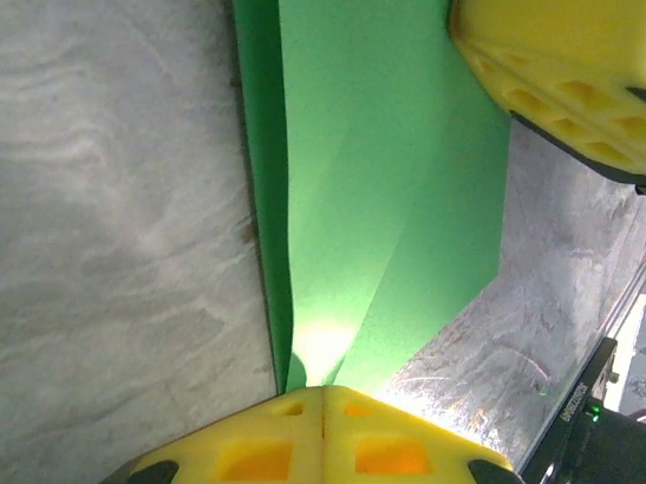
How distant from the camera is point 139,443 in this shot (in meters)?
0.066

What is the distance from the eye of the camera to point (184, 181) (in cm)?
6.1

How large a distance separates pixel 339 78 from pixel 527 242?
12.5 cm

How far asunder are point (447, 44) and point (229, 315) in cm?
7.4

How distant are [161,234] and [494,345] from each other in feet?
0.484

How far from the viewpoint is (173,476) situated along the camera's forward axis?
6.0 centimetres

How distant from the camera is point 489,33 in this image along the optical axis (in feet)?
0.302

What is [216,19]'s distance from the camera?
59mm

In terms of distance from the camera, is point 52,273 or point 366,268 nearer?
point 52,273

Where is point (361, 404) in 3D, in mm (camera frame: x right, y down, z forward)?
(7, 28, 81)

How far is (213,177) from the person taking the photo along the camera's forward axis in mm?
65

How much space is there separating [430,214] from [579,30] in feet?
0.155

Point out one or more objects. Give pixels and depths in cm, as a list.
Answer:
- paper [379, 193]: 9.4 cm

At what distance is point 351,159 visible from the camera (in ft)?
0.278

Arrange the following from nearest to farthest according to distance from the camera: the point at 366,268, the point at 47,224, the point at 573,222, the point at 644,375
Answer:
the point at 47,224, the point at 366,268, the point at 573,222, the point at 644,375

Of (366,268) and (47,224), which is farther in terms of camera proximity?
(366,268)

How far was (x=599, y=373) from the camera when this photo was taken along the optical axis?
0.346 metres

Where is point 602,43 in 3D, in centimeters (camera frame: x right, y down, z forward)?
(4.9, -3.5, 8.0)
